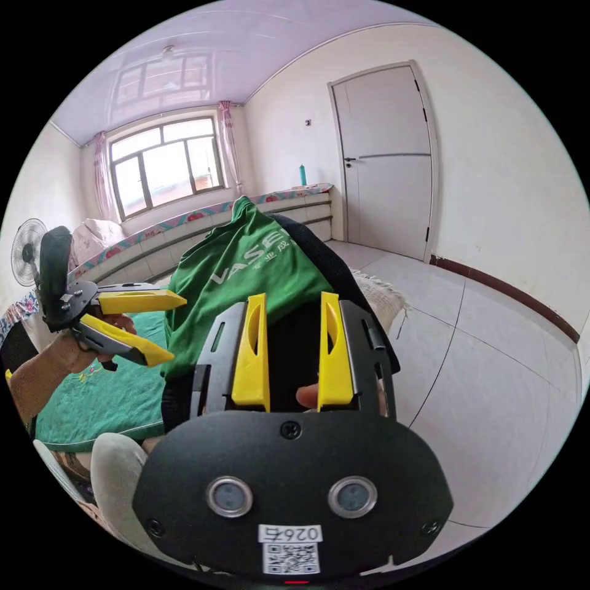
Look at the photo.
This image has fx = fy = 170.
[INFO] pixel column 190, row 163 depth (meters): 3.2
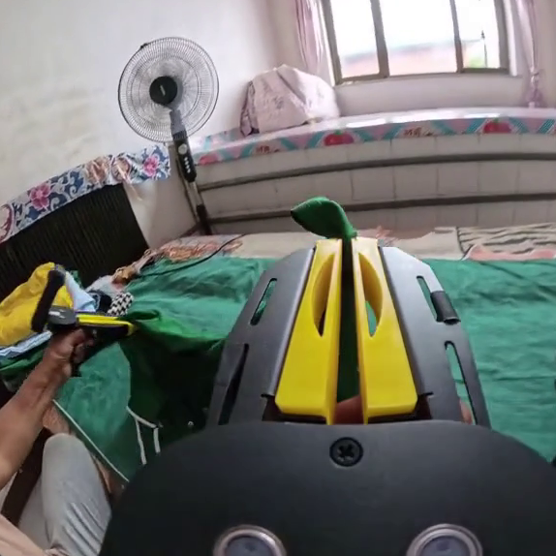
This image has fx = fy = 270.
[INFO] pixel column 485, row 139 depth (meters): 1.3
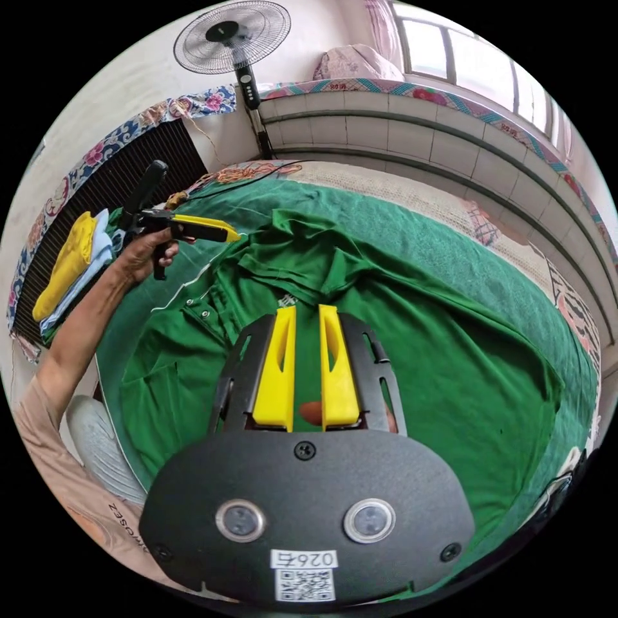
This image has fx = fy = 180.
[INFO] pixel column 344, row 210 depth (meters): 0.4
